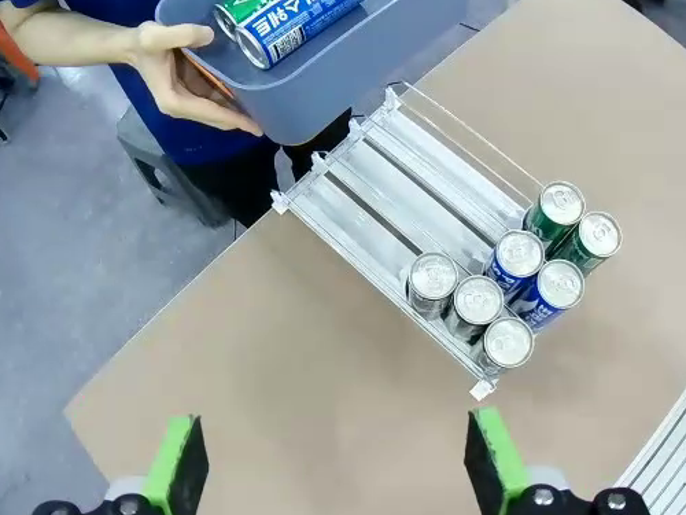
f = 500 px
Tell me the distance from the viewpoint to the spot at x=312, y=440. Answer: 58.3 centimeters
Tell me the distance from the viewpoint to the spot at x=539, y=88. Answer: 70.4 centimeters
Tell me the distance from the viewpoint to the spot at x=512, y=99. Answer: 70.1 centimeters
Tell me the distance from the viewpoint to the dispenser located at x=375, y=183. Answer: 67.6 centimeters
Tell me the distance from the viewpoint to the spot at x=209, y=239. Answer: 166.1 centimeters
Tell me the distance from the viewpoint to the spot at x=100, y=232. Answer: 170.5 centimeters
